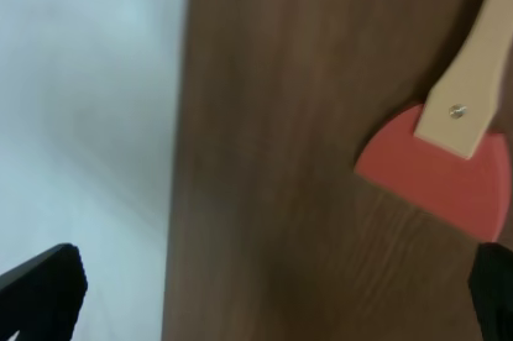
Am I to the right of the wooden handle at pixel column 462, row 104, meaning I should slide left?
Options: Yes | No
No
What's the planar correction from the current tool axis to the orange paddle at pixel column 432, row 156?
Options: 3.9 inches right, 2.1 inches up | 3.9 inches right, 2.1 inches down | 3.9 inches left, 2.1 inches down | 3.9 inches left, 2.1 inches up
3.9 inches right, 2.1 inches down
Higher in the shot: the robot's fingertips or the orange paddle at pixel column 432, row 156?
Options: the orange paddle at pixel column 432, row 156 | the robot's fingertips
the orange paddle at pixel column 432, row 156
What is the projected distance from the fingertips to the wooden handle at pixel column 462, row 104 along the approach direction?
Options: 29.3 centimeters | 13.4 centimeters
13.4 centimeters
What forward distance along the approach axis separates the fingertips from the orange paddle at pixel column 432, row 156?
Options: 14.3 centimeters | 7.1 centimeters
14.3 centimeters
